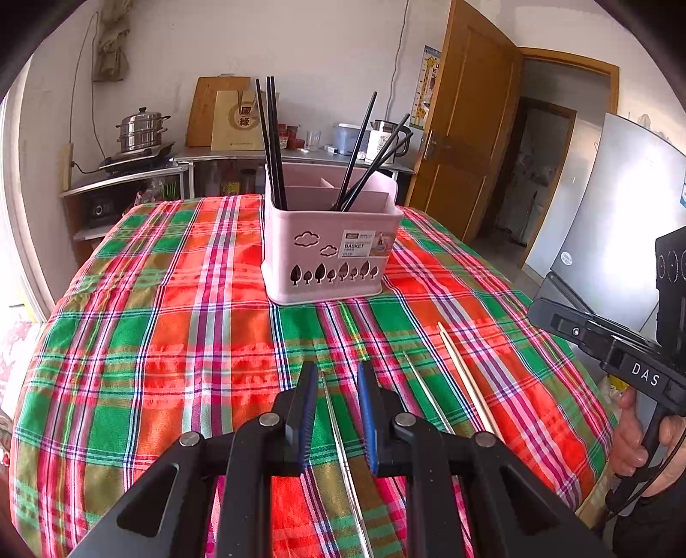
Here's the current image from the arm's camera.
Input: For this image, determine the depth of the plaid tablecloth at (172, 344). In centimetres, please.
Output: About 21.3 cm.
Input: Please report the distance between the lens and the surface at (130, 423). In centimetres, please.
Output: 14.4 cm or so.
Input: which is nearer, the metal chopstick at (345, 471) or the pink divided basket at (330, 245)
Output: I'd say the metal chopstick.
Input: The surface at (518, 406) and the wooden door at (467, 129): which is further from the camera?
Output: The wooden door at (467, 129), it's more distant.
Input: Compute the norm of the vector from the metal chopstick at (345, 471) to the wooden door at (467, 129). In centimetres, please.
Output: Best guess: 170.8 cm.
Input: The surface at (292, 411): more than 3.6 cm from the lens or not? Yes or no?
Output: Yes.
